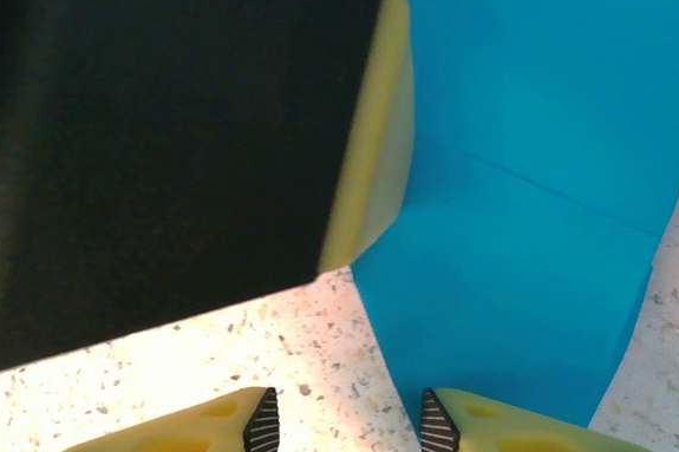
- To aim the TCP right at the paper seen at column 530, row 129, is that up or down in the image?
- Up.
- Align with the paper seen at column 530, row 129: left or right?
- Right.
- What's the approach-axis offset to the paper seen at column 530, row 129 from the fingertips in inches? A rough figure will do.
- 3 inches.
